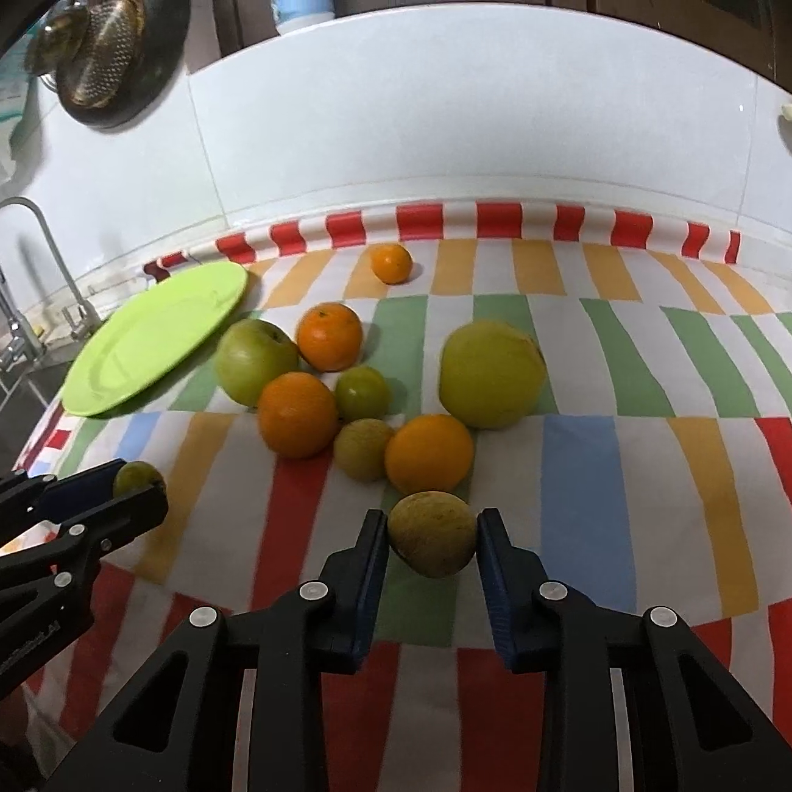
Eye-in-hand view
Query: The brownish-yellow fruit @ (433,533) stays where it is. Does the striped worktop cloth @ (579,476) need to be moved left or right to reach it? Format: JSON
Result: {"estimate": "left"}
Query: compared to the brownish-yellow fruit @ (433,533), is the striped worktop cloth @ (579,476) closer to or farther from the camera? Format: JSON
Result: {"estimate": "farther"}
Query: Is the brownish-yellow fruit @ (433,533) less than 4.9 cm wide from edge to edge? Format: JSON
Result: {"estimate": true}
